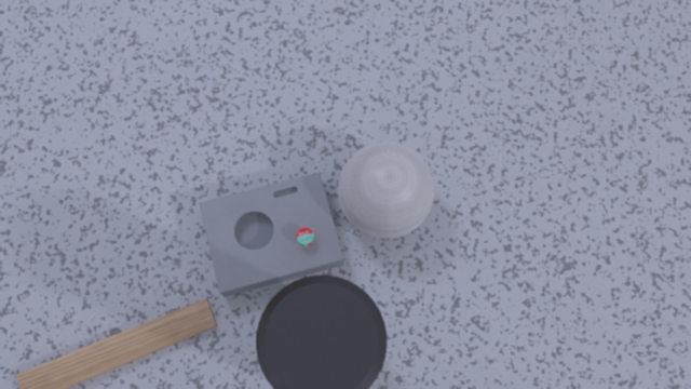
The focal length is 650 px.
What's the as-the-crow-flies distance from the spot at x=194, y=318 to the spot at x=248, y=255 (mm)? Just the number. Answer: 50
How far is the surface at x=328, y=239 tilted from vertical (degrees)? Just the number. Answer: 90
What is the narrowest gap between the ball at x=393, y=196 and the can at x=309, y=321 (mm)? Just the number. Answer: 44
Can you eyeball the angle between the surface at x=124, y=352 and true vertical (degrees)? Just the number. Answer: 90
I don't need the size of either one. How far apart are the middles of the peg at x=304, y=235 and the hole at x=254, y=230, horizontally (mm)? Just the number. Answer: 31
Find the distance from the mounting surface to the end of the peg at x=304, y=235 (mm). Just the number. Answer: 8
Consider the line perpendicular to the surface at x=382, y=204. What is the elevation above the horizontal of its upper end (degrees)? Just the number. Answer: 56
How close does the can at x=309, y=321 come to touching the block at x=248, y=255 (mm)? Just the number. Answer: 21
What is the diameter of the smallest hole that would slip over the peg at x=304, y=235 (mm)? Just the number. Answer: 10
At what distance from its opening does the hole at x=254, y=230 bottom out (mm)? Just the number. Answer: 9
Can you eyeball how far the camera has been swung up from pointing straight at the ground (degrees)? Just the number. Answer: 16
